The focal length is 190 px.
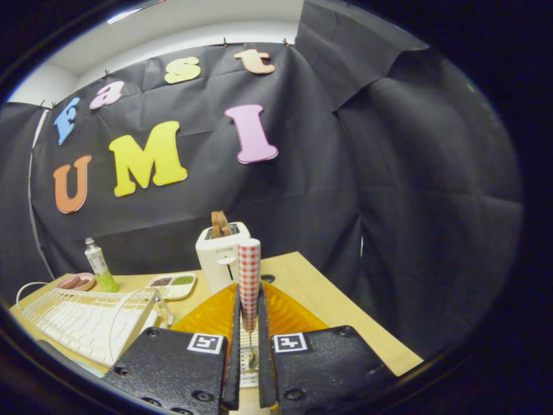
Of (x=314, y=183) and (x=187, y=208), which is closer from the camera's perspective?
(x=187, y=208)

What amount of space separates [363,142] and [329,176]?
23.3 centimetres

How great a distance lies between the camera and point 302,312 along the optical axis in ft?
0.287

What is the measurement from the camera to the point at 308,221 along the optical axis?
0.752m

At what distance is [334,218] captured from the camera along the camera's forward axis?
77.4cm

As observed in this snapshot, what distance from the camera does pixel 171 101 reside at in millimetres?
603

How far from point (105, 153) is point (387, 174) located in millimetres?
1179

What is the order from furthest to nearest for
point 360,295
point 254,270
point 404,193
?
point 360,295 > point 404,193 > point 254,270

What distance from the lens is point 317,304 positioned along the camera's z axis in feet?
1.003

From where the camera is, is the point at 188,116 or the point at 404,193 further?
the point at 188,116

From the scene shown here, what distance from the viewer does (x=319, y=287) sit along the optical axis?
1.193 ft

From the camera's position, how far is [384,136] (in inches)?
21.40

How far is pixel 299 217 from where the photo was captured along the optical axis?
74.3cm

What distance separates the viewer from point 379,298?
0.672 meters

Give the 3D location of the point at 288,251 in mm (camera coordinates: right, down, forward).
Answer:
(54, 204, 738)

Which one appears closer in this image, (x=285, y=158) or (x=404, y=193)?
(x=404, y=193)

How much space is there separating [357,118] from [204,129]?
2.093 ft

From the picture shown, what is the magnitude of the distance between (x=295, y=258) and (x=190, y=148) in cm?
60.3

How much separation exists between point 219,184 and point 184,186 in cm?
13.7

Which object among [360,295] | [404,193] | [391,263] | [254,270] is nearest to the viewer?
[254,270]

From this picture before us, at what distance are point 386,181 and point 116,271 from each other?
1.205 metres

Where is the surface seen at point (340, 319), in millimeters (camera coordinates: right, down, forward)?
(117, 211, 244)

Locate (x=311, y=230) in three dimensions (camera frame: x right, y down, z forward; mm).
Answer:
(146, 106, 755)
